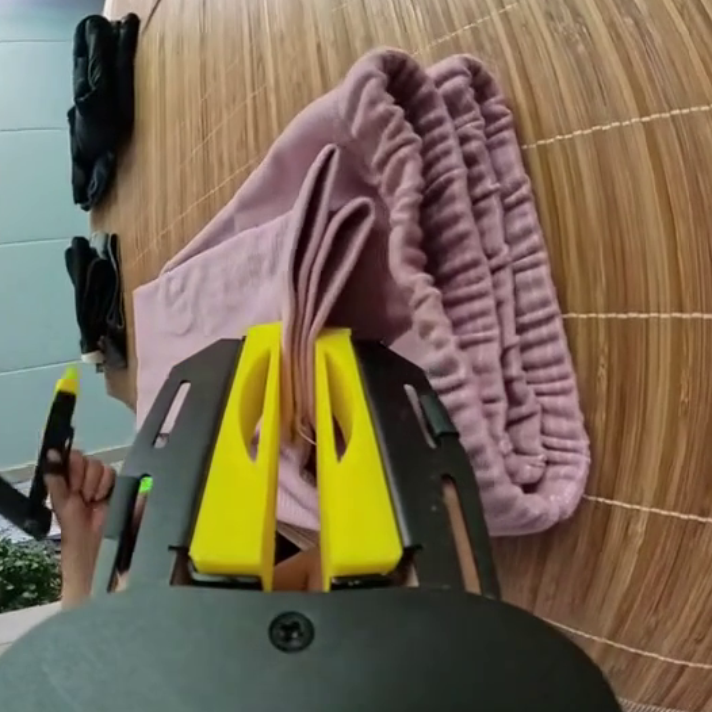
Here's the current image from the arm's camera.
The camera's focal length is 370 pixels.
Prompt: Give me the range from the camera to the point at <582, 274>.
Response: 123 mm.

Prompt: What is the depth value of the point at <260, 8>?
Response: 227 mm.

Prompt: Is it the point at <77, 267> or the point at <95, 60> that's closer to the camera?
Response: The point at <95, 60>.

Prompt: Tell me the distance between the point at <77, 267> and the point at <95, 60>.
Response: 438 mm.

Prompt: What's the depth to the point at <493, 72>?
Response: 128 mm.

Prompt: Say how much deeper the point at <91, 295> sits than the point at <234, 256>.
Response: 401 mm.

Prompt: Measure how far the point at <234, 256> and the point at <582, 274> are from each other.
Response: 227 mm.

